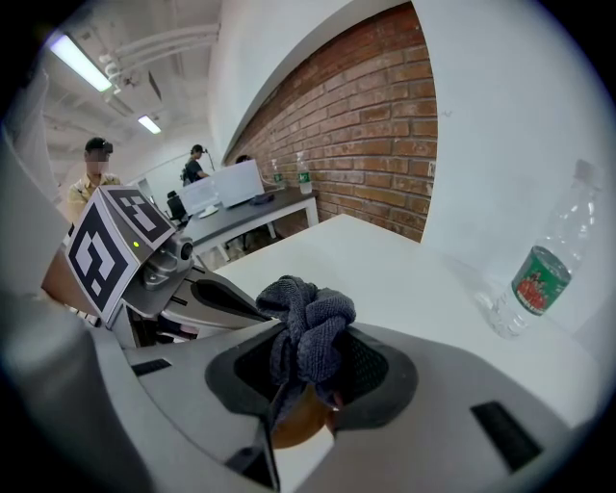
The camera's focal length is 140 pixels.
<question>Is the spot at (x=216, y=141) more remote from the camera than the spot at (x=409, y=167)?
Options: No | Yes</question>
<answer>Yes</answer>
<question>For this photo, is the spot at (x=318, y=130) or the spot at (x=317, y=215) closer to the camera?
Options: the spot at (x=318, y=130) | the spot at (x=317, y=215)</question>
<answer>the spot at (x=318, y=130)</answer>
<question>Let me check the distance from the spot at (x=289, y=193) to the spot at (x=242, y=140).
Options: 290.7 centimetres | 143.9 centimetres</question>
<answer>143.9 centimetres</answer>
<question>How far away from the viewer does the spot at (x=242, y=140) sit?
Options: 322.8 centimetres | 221.7 centimetres | 152.3 centimetres | 469.9 centimetres</question>
<answer>152.3 centimetres</answer>
<question>What's the distance from my viewpoint to the spot at (x=218, y=210)?
Options: 50.7 centimetres | 28.2 centimetres | 91.0 centimetres | 163.3 centimetres</question>
<answer>91.0 centimetres</answer>
<question>i need the depth for the spot at (x=289, y=193)
Options: 40.6 centimetres | 89.3 centimetres</question>
<answer>89.3 centimetres</answer>
<question>Work out how far the spot at (x=216, y=141) is from the spot at (x=318, y=130).
Options: 358.6 centimetres | 236.6 centimetres | 543.6 centimetres | 156.1 centimetres</question>
<answer>358.6 centimetres</answer>
